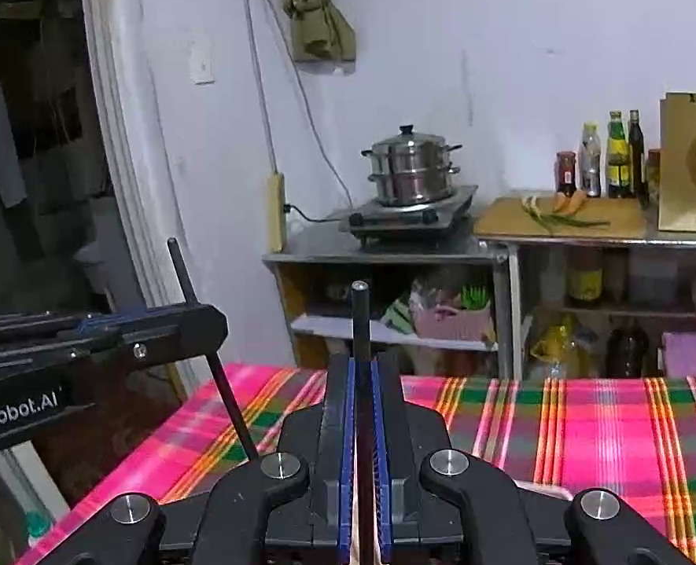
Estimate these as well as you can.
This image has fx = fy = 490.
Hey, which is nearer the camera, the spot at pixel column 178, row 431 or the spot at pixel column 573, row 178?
spot at pixel column 178, row 431
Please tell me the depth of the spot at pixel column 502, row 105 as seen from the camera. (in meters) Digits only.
1.42
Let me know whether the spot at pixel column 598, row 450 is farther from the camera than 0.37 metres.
yes
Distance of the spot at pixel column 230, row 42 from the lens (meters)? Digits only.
1.27
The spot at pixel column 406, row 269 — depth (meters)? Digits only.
1.45
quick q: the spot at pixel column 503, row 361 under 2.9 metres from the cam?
yes
